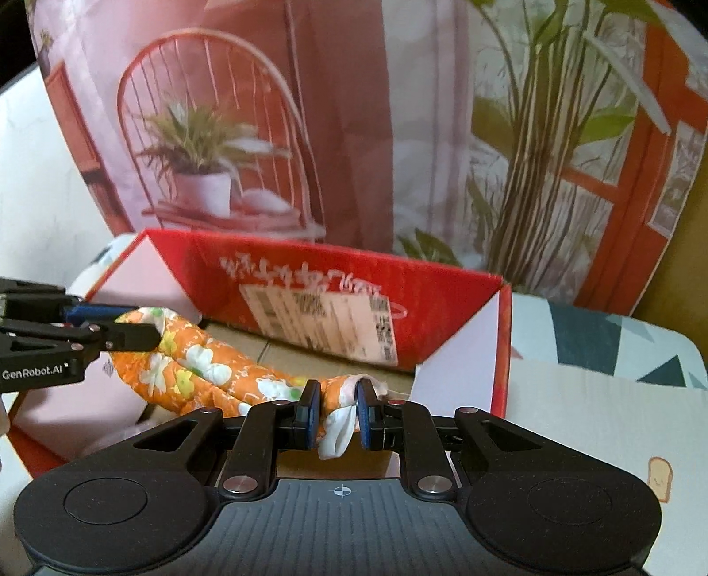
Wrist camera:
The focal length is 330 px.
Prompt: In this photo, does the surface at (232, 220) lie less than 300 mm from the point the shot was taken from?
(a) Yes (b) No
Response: b

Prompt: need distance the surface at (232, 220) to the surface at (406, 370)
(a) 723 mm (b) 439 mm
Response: b

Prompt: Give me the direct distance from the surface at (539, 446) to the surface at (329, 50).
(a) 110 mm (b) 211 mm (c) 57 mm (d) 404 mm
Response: d

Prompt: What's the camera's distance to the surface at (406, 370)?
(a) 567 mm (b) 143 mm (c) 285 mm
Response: c

